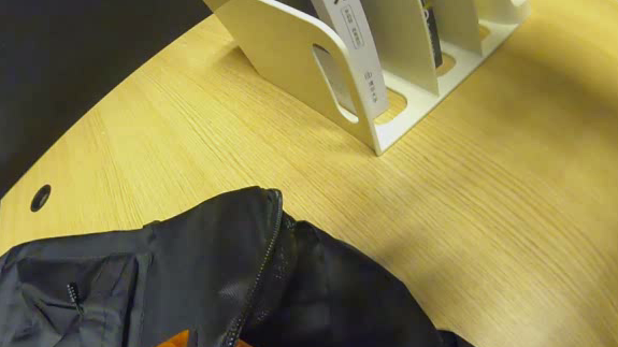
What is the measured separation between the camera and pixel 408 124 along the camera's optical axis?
313 millimetres

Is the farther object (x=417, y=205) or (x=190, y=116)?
(x=190, y=116)

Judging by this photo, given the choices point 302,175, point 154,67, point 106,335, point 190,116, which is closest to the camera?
point 106,335

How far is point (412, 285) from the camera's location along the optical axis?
0.763ft

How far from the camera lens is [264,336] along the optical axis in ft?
0.556

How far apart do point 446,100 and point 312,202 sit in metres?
0.180

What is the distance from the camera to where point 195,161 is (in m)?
0.370

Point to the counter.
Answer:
(537, 217)

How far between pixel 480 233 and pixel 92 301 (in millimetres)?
324

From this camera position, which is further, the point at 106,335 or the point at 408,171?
the point at 408,171

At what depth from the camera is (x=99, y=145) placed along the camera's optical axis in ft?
1.523

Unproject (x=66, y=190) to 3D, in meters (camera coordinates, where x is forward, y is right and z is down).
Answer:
(0.424, -0.363, 0.024)

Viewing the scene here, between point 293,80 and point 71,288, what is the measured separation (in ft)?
1.049

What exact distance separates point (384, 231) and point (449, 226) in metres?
0.054

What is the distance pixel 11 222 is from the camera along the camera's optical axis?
433 millimetres

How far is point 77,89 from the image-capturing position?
0.505 meters

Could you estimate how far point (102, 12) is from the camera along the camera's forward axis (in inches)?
17.56

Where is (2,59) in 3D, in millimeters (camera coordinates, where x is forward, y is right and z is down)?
(359, -461, -232)
